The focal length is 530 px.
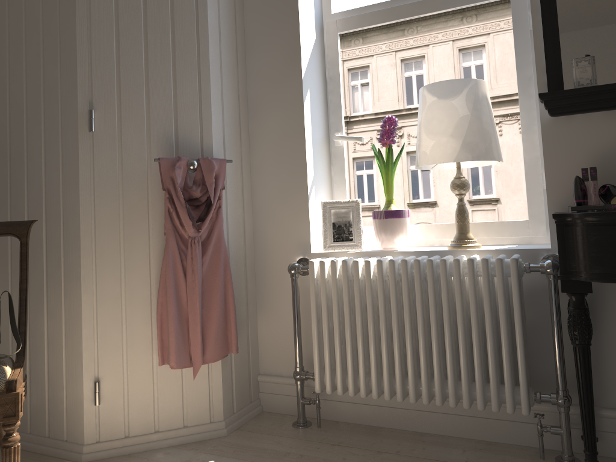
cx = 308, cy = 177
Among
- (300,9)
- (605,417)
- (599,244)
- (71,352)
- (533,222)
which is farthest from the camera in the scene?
(300,9)

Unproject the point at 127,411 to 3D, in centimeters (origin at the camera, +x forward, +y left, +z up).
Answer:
(202, 69, -89)

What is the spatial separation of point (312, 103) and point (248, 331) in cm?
106

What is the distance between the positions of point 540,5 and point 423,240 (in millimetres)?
1055

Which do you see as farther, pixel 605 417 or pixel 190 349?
pixel 190 349

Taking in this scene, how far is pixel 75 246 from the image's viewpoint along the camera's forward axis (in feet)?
6.65

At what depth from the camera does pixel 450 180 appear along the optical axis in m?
2.30

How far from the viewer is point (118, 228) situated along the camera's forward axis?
206 centimetres

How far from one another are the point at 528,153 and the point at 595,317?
68 cm

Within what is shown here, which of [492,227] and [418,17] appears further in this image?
[418,17]

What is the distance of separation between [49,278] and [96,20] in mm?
1034

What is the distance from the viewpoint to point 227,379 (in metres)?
2.17

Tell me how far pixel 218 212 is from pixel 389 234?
0.71 metres

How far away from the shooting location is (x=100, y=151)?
6.78 feet

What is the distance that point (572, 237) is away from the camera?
5.05 ft

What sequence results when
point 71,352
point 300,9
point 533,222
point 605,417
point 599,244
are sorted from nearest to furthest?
point 599,244
point 605,417
point 71,352
point 533,222
point 300,9

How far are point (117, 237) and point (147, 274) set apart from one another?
0.18 meters

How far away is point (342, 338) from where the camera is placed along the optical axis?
2.09 metres

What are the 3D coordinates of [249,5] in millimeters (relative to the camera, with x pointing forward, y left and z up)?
(2502, 276, 813)

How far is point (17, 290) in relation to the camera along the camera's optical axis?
2.16 m

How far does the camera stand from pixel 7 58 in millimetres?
2259

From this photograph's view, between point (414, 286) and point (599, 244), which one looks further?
point (414, 286)

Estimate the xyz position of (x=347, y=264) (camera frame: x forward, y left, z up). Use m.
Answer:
(2.06, -0.15, -0.34)
